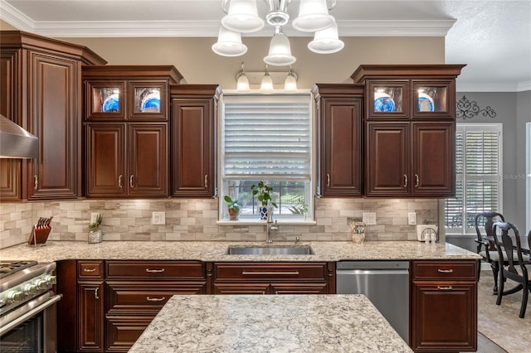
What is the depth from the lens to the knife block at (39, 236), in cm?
316.2
